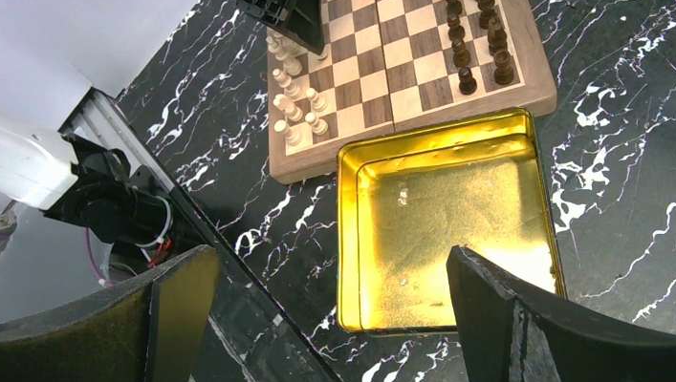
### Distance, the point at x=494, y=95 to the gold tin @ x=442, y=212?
11.5 centimetres

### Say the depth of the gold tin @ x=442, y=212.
37.6 centimetres

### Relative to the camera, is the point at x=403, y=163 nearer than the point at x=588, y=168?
no

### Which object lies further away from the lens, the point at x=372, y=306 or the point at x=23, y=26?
the point at x=23, y=26

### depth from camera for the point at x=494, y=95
36.7 centimetres

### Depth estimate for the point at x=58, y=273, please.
59.1 centimetres

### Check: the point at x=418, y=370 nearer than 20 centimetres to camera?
no

